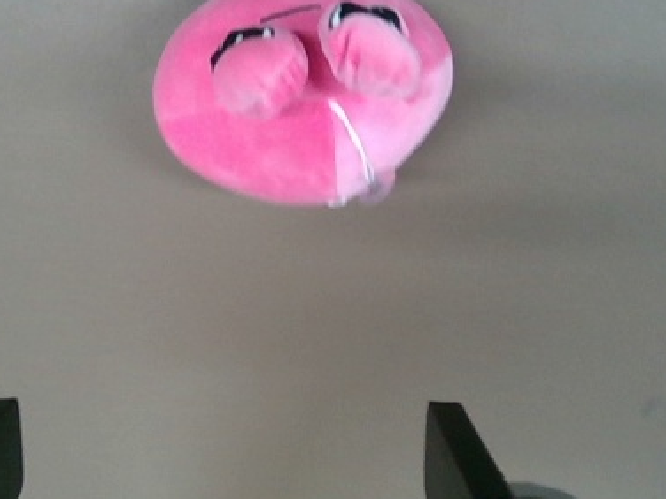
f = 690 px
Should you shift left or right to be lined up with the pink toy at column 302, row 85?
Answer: right
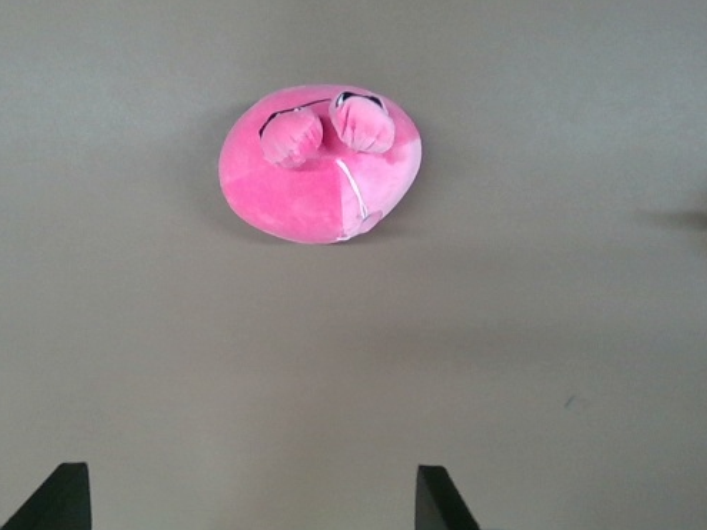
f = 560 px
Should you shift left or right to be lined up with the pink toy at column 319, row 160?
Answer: right
